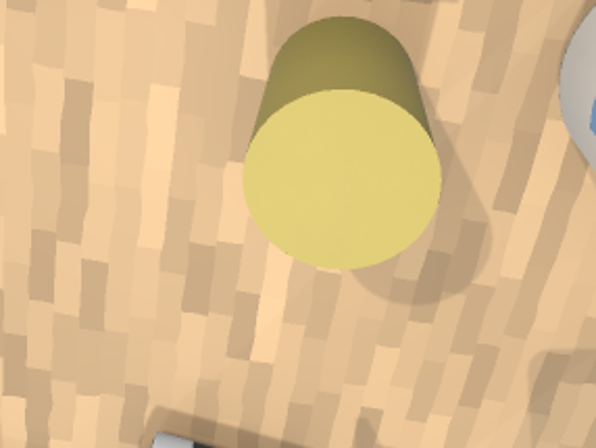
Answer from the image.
[INFO] Distance (the cylinder @ (x=342, y=148), the spot at (x=421, y=11)): 73 mm
[INFO] Distance (the spot at (x=367, y=88), the spot at (x=290, y=436)): 174 mm
[INFO] Distance (the spot at (x=511, y=382), the spot at (x=59, y=38)): 193 mm
[INFO] Distance (the spot at (x=67, y=103), the spot at (x=440, y=415)): 172 mm
[INFO] nearer of the cylinder @ (x=342, y=148) and the spot at (x=67, y=103): the cylinder @ (x=342, y=148)
